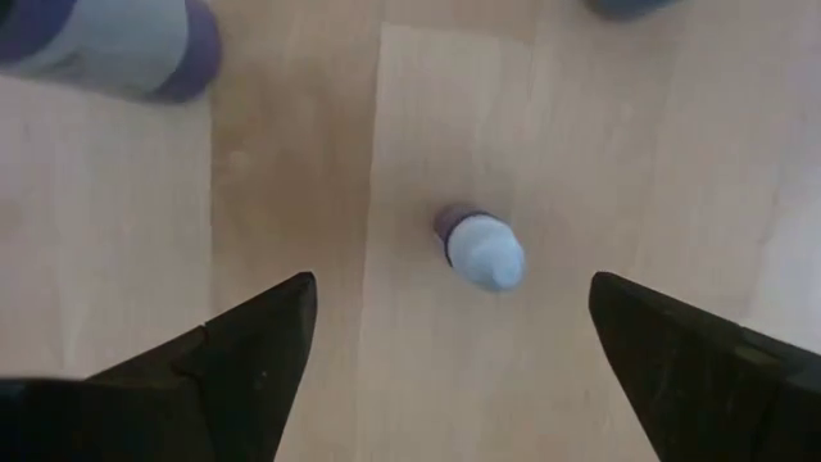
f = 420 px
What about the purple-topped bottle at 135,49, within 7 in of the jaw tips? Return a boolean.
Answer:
true
